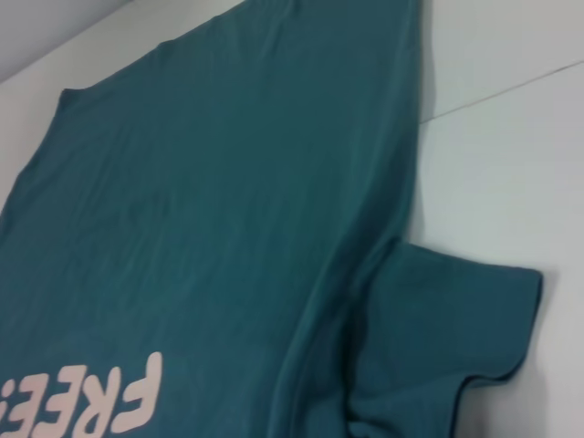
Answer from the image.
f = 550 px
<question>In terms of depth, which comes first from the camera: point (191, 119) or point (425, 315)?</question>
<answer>point (425, 315)</answer>
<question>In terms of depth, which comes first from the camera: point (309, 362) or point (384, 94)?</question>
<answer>point (309, 362)</answer>
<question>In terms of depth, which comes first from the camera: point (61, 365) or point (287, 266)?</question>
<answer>point (287, 266)</answer>
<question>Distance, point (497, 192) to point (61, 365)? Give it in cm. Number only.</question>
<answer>33.2</answer>
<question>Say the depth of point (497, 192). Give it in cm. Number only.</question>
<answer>30.3</answer>
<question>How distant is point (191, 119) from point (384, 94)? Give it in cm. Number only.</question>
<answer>22.9</answer>
